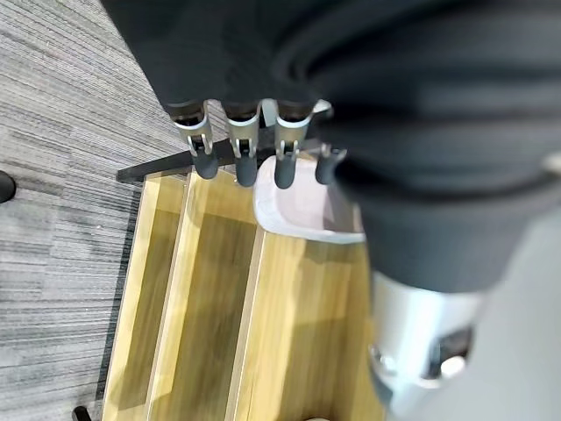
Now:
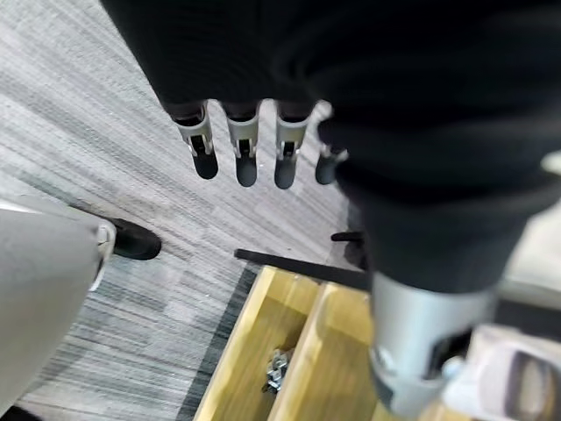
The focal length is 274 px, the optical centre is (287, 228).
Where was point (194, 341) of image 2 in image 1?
[99, 274]
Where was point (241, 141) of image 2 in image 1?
moved
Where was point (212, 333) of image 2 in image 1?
[118, 262]
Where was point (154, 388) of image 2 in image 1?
[70, 326]
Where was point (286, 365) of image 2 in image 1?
hidden
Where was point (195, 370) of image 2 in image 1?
[111, 299]
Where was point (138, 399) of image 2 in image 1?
[55, 340]
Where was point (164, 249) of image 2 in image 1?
[23, 187]
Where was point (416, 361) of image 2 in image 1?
on the gripper
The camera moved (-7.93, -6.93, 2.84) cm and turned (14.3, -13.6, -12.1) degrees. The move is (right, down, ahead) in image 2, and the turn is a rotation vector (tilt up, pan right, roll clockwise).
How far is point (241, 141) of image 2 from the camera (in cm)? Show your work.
In image 1: it moved, so can't triangulate
Estimated depth ≈ 17.3 cm
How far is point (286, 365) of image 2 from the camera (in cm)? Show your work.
In image 1: hidden, so can't triangulate
Estimated depth ≈ 54.9 cm
